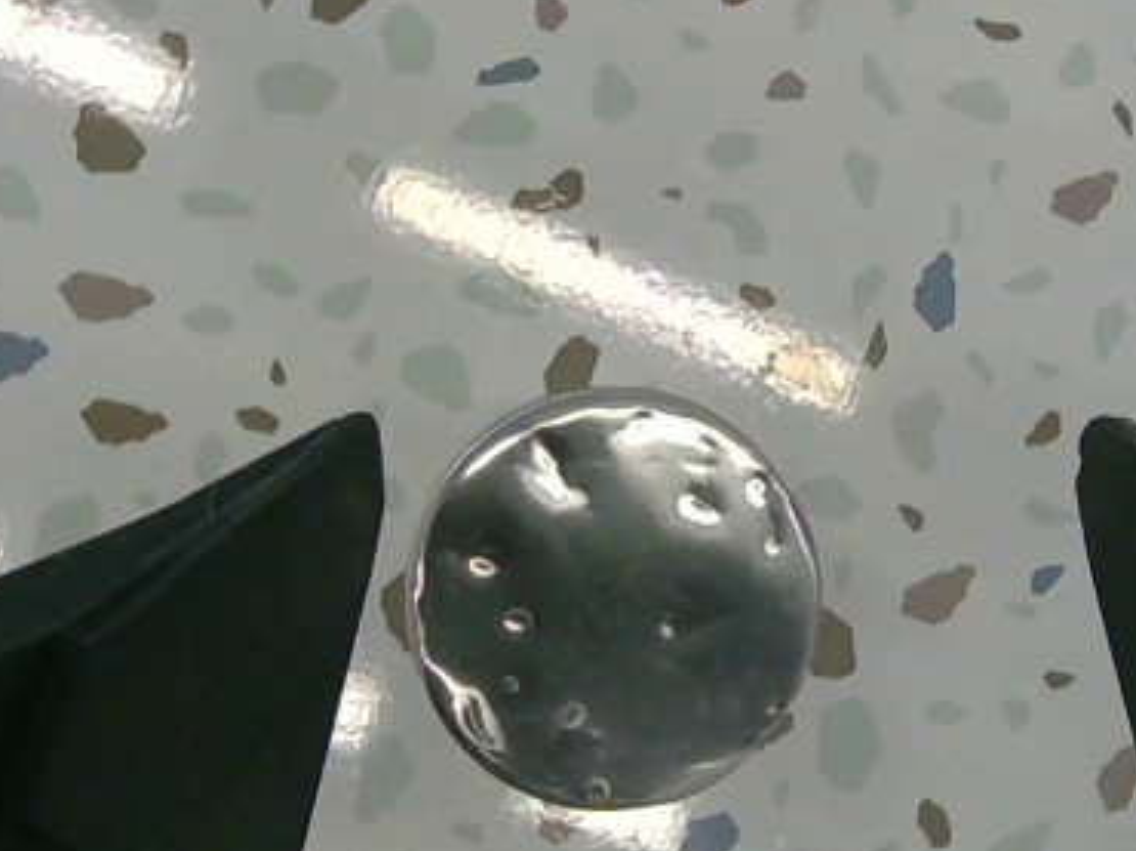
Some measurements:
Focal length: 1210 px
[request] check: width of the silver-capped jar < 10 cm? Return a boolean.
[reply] True
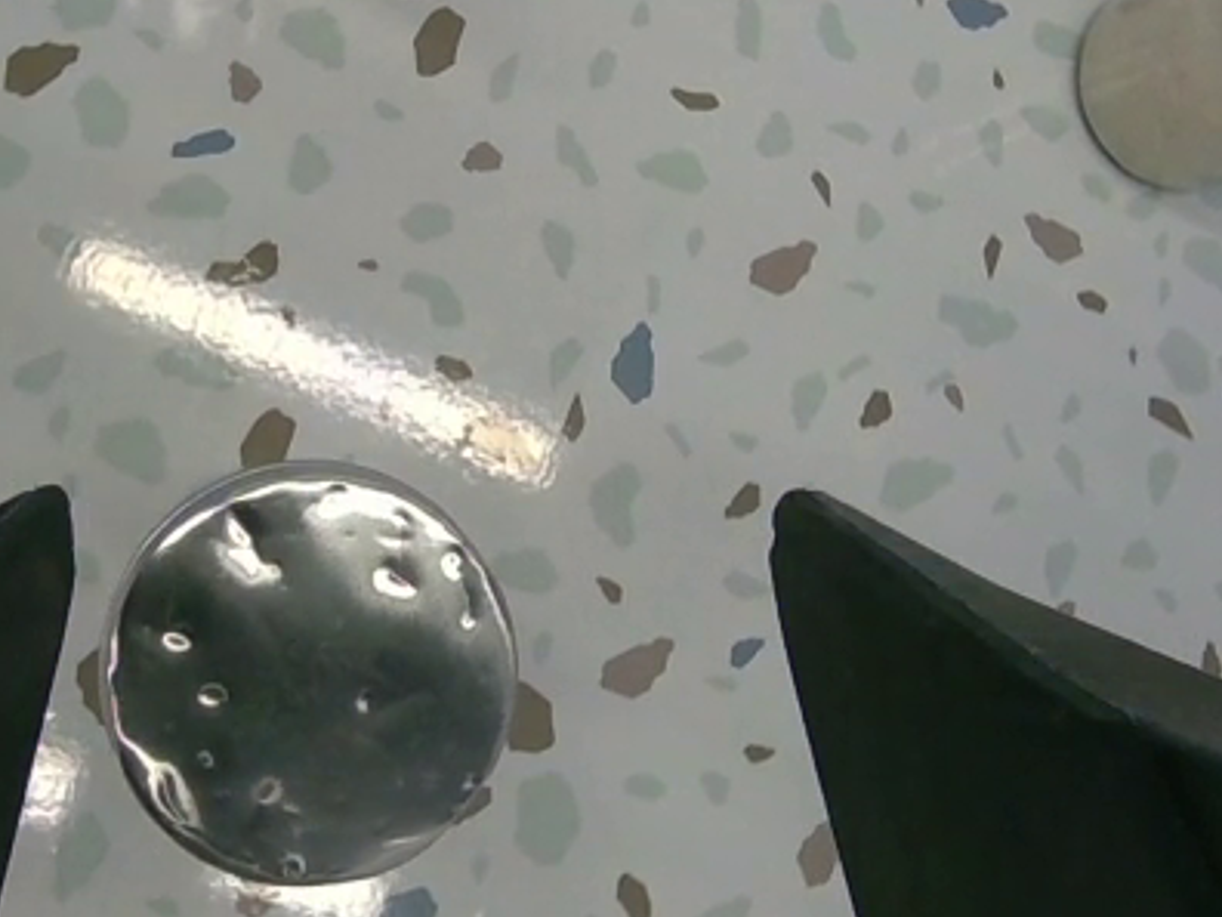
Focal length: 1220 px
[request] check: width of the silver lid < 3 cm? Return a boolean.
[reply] False
